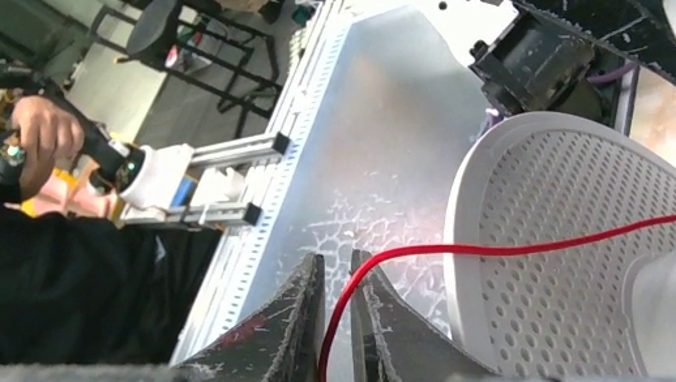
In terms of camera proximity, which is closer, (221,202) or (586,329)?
(586,329)

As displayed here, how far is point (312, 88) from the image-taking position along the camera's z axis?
90.7 centimetres

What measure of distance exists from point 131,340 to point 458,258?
3.224 feet

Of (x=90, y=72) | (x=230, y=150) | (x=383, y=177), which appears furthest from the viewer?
(x=90, y=72)

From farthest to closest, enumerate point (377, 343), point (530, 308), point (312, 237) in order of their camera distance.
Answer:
1. point (312, 237)
2. point (530, 308)
3. point (377, 343)

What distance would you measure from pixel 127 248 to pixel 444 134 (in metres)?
0.685

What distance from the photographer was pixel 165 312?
1.043 metres

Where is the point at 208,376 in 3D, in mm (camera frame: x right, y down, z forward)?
(-16, 23, 71)

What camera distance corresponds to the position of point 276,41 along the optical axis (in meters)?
3.084

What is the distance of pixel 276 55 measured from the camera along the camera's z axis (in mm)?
2998

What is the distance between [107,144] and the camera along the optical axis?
1.006 m

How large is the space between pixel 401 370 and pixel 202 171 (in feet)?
3.311

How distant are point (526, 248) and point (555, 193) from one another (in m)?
0.027

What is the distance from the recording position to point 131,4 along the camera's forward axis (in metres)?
2.697

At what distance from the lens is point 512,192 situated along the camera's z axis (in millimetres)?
155

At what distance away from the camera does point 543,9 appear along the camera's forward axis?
10.6cm

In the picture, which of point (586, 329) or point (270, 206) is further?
point (270, 206)

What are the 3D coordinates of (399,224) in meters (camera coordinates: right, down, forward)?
(0.068, 0.037, 0.620)

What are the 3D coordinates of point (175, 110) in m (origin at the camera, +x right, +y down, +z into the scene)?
(-1.028, -0.513, 3.596)

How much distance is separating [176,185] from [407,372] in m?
0.992

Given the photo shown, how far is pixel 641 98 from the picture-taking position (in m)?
0.487

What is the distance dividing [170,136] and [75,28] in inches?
95.37

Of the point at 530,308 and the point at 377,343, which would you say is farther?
the point at 530,308
